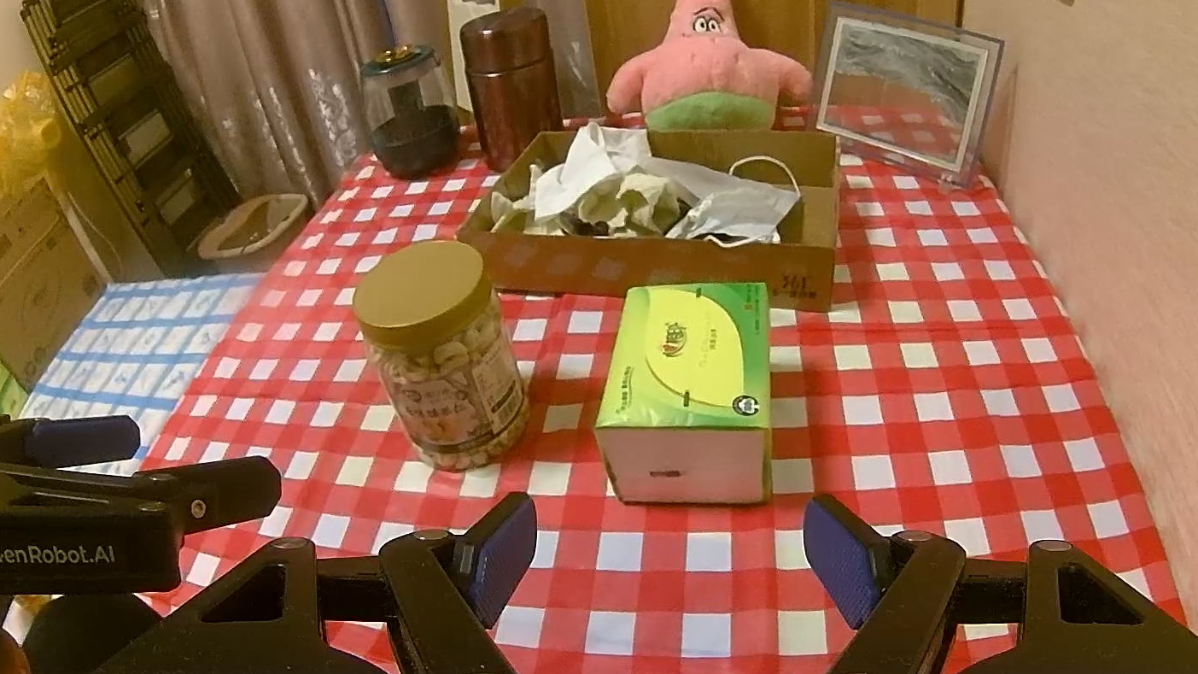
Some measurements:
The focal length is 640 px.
Which is further into the scene, the shallow cardboard box or the gold lid? Answer: the shallow cardboard box
Tell me the width of the green tissue pack in the real world. I need it in inches. Answer: 4 inches
Which has the larger distance to the camera, the pink star plush toy or the face mask? Answer: the pink star plush toy
I need the actual distance from the green tissue pack at (690,384) to the pink star plush toy at (709,54), not the on-screen one. I need it in inches. Answer: 19 inches
